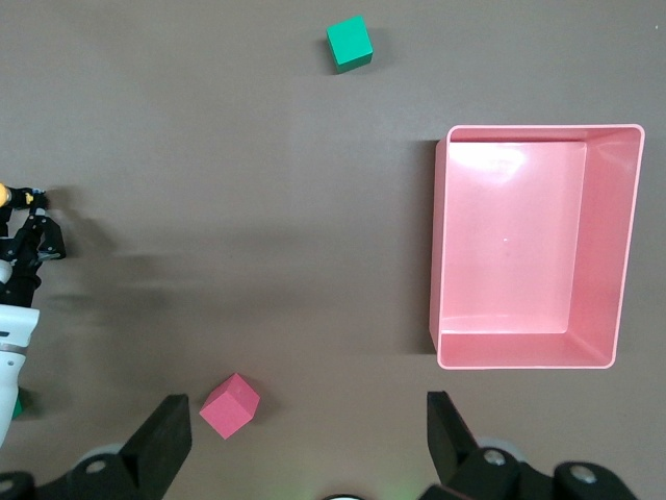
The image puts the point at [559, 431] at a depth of 68 centimeters.
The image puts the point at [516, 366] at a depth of 55 centimeters.
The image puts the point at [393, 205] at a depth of 61 centimeters.
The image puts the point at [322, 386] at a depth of 67 centimeters.
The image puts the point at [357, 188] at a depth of 61 centimeters.
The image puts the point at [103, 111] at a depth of 59 centimeters.
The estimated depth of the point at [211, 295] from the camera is 65 centimeters.
